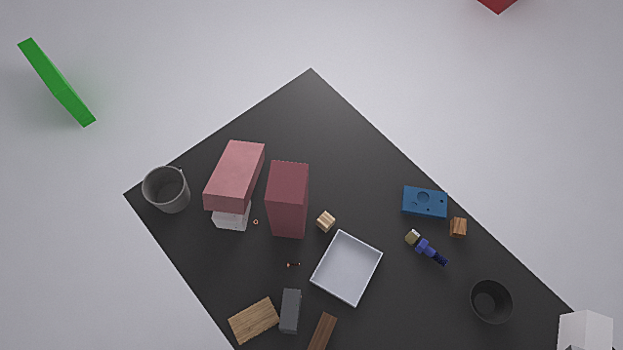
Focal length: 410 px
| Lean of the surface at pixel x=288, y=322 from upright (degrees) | 90 |
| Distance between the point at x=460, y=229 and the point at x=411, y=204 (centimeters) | 11.8 |
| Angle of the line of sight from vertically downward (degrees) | 25 |
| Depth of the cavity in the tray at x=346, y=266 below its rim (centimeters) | 1.3 |
